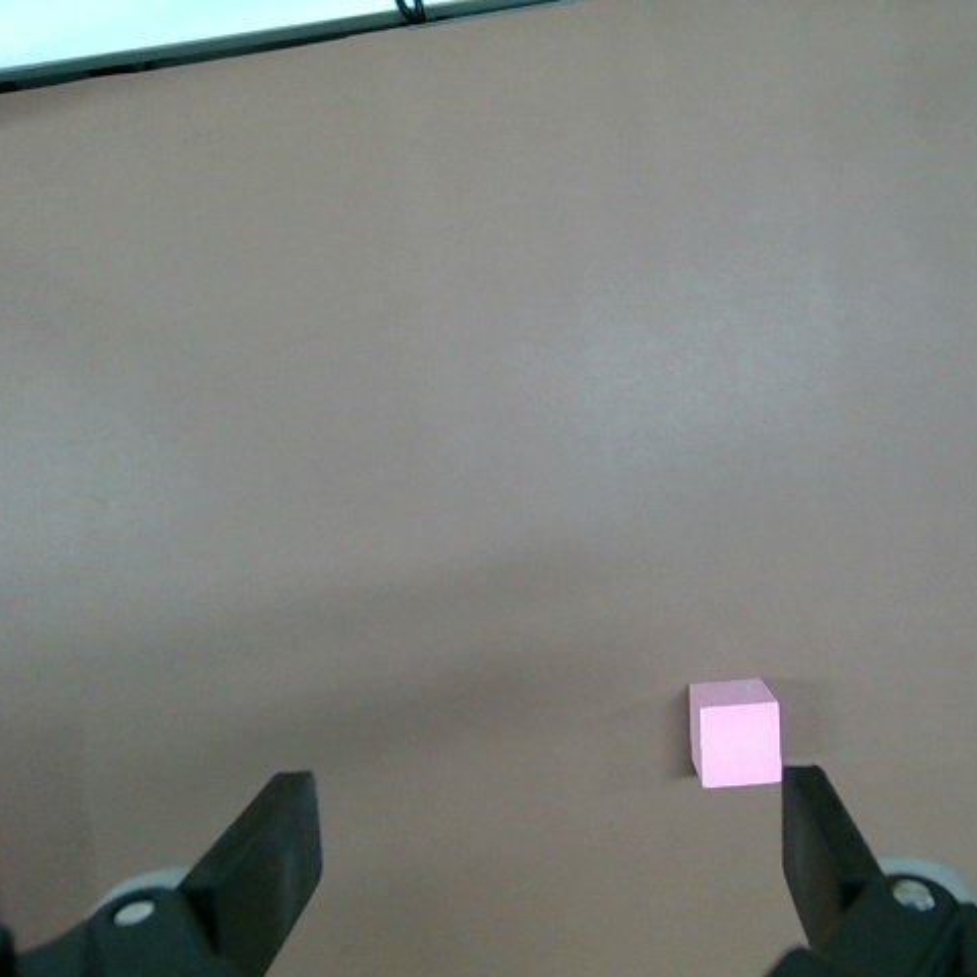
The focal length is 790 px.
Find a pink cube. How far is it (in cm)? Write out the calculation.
Pixel: (735, 733)
Edges: (732, 680), (740, 786)
Size in pixels = √((740 - 732)² + (786 - 680)²) = 106 px
Actual size ≈ 8.0 cm
Distance = focal length × actual size / size in pixels = 790 × 8.0 / 106 = 59.6 cm
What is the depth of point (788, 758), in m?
0.646
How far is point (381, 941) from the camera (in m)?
0.643
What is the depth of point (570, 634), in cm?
63.5
